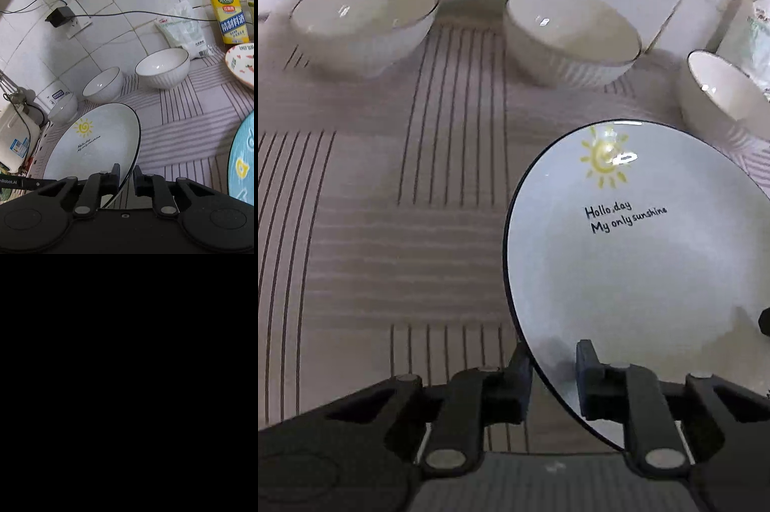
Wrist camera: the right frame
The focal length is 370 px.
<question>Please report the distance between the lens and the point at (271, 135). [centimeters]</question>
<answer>23.9 centimeters</answer>
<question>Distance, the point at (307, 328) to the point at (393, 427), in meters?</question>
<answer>0.153 meters</answer>
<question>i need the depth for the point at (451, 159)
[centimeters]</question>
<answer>26.3 centimeters</answer>
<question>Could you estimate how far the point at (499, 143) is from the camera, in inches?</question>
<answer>11.0 inches</answer>
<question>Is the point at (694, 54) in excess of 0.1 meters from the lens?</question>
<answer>yes</answer>
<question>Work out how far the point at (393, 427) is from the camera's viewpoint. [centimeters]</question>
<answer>7.1 centimeters</answer>
